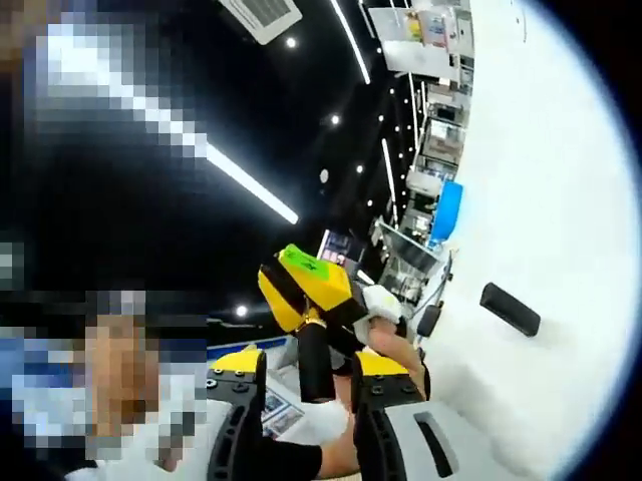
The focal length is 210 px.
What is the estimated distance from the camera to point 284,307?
0.17m

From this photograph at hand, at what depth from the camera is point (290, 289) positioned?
175 mm
